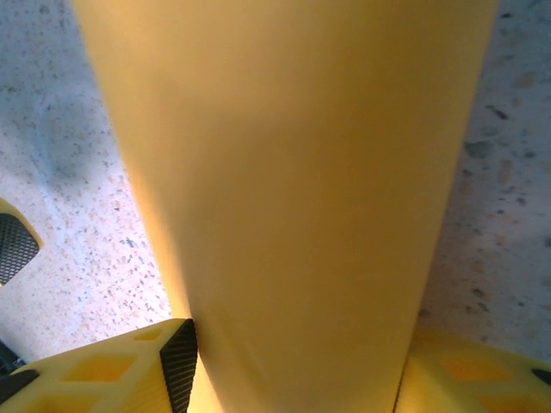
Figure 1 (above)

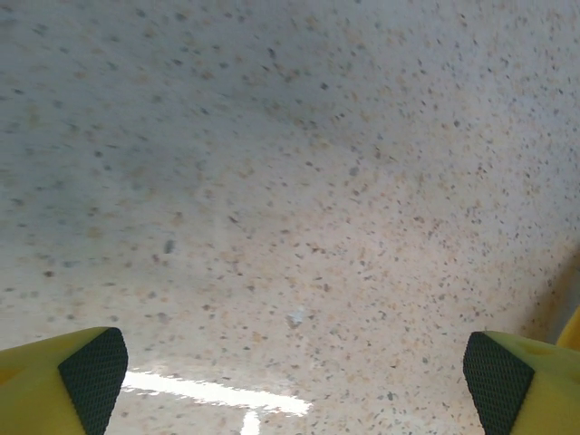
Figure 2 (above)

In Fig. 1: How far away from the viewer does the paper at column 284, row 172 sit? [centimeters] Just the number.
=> 7.3
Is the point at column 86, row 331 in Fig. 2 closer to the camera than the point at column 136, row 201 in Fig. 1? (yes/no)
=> Yes.
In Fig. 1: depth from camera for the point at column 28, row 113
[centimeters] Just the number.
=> 15.4
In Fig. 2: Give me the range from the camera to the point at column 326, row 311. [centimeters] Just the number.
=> 16.3
